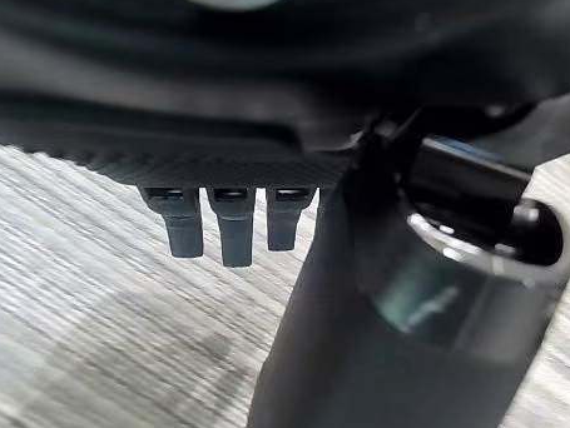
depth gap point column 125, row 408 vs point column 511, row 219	9.0 cm.
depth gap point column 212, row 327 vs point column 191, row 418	2.6 cm.
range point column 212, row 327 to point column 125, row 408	4.9 cm.
